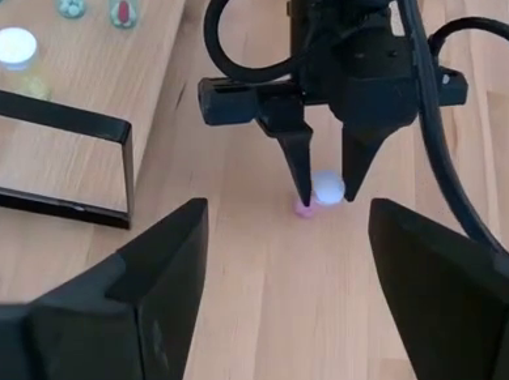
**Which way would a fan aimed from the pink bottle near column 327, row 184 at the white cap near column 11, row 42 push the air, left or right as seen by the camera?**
left

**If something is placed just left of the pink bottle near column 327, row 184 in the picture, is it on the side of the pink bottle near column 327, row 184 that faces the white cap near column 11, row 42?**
yes

